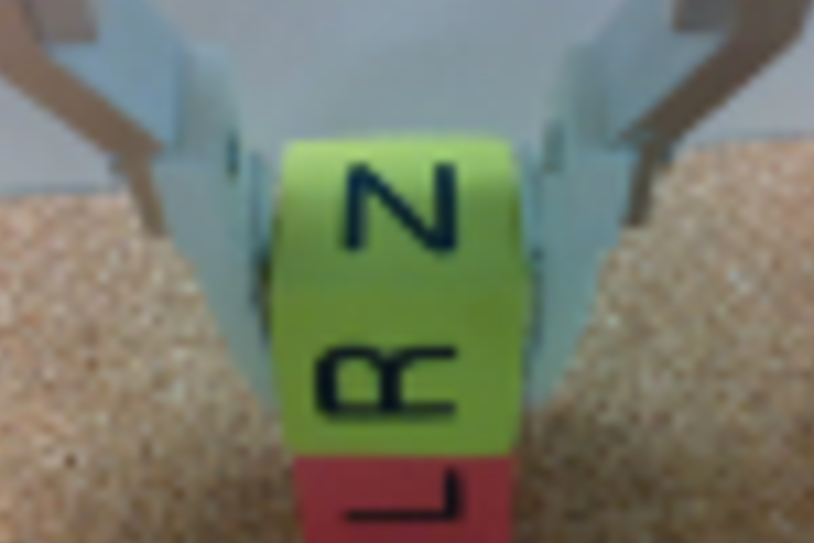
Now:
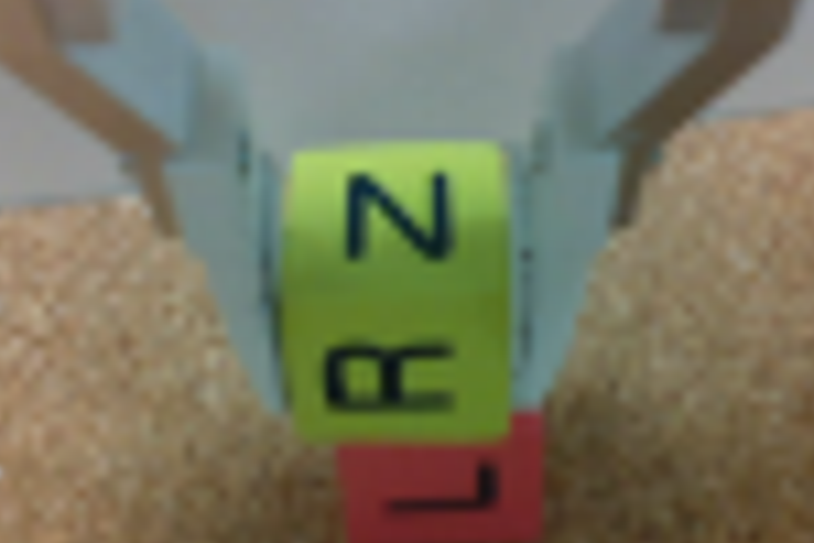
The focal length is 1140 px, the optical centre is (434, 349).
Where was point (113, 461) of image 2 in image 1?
[65, 459]
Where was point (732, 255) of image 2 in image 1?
[731, 277]
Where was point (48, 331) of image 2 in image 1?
[12, 321]
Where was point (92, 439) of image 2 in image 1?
[45, 434]
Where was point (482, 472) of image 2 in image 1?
[450, 483]
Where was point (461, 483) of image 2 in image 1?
[429, 494]
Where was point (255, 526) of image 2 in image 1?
[209, 531]
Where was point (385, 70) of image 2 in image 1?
[379, 74]
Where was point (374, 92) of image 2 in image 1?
[367, 97]
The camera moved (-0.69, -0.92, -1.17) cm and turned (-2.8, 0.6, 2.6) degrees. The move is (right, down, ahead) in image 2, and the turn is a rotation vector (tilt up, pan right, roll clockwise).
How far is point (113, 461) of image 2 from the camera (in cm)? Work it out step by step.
In image 1: (65, 459)
Lens distortion: small
Corrected for the turn = (65, 459) rotated by (2.8, -0.6, -2.6) degrees = (57, 420)
Disparity in x = 57 - 113 = -56 px
Pixels from centre = 57 - 434 = -377 px
Depth = (focal length * move right - pixels from centre * move ahead) / disparity = (1140 * (-0.69) - (-377) * (-1.17)) / (-56) = (-786.6 - 441.09) / (-56) = -1227.69 / (-56) = 21.9 cm
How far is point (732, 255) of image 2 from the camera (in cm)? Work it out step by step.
In image 1: (731, 277)
Lens distortion: small
Corrected for the turn = (731, 277) rotated by (2.8, -0.6, -2.6) degrees = (715, 208)
Disparity in y = 208 - 255 = -47 px
Pixels from centre = 208 - 349 = -141 px
Depth = (focal length * move down - pixels from centre * move ahead) / disparity = (1140 * (-0.92) - (-141) * (-1.17)) / (-47) = (-1048.8 - 164.97) / (-47) = -1213.77 / (-47) = 25.8 cm
